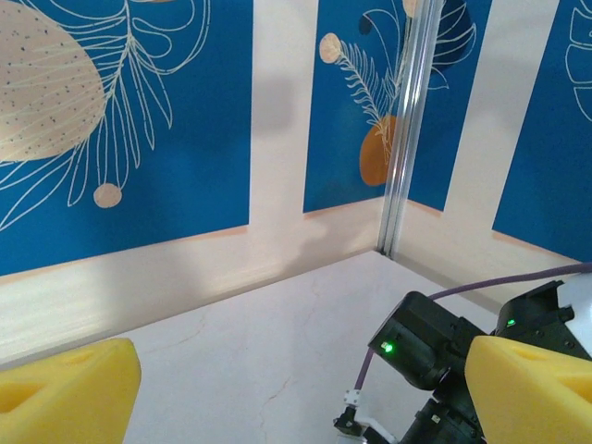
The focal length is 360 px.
The point at [90, 286] — depth? The z-distance from the camera to the point at [90, 286] is 531 millimeters.
is the point at [181, 335] more distant from the lens than the point at [111, 129] yes
does the camera sit more than 2000 millimeters from the point at [284, 191] no
Distance, the point at [181, 335] to the point at [57, 316]? The point at [57, 316] lies at a distance from the point at [181, 335] of about 175 millimeters.
